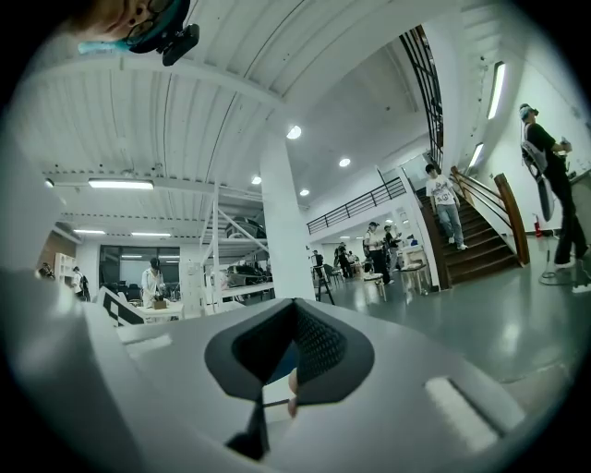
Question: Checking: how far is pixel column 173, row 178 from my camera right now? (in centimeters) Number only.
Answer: 195.4

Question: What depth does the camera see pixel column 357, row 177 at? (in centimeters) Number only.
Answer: 655.6

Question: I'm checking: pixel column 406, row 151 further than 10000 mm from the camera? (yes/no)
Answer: no

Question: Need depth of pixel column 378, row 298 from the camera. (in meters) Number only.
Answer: 2.230

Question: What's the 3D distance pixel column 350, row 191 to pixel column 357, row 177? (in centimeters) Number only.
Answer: 82.8

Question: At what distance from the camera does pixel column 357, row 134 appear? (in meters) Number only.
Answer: 4.611

